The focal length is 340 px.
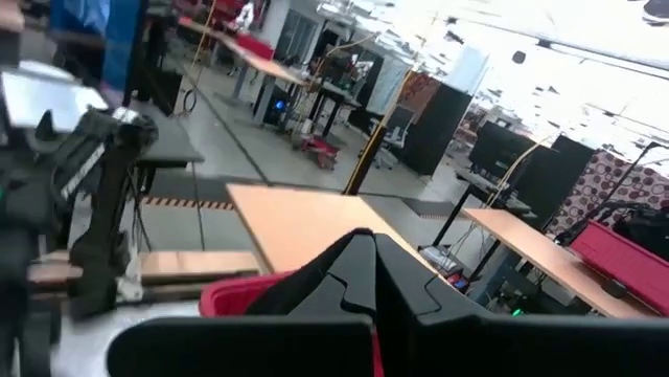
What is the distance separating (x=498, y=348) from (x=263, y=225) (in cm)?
107.2

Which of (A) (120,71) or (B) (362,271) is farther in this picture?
(A) (120,71)

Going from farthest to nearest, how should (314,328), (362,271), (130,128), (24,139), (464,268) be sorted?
(464,268) > (24,139) > (130,128) > (362,271) > (314,328)

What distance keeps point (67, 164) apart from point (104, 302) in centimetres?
37.6

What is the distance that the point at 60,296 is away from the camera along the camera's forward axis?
0.678 metres

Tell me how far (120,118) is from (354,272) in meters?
0.598

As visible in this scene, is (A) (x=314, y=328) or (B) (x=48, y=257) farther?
(B) (x=48, y=257)

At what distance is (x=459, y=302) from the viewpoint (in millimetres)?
63

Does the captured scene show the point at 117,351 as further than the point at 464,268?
No

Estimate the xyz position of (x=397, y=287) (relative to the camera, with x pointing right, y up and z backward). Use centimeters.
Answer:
(1.3, -2.0, -7.1)

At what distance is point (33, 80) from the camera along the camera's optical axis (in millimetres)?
1071

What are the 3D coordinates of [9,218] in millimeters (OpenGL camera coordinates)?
(-337, -29, -346)

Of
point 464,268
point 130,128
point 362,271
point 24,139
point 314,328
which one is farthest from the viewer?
point 464,268

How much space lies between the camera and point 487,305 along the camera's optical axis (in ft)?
8.675

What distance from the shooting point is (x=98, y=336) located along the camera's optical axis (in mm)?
645

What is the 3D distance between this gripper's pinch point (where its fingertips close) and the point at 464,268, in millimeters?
3246

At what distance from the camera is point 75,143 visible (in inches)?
18.42

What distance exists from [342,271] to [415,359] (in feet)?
0.076

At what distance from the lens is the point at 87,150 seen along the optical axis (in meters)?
0.472

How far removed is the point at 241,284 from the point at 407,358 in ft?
1.962

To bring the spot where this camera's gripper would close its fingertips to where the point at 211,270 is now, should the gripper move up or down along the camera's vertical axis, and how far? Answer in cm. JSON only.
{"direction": "down", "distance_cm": 18.8}

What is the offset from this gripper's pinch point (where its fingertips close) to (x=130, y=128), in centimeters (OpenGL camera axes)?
(-34.0, 11.8, -42.8)

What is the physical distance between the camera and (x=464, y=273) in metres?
2.981

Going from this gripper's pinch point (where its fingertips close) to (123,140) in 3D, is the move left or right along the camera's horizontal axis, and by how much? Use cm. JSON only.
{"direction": "left", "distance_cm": 35.4}

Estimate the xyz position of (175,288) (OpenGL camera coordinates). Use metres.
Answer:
(-0.380, -0.232, -0.794)

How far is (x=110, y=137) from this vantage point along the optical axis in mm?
509

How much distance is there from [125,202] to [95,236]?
0.290 feet
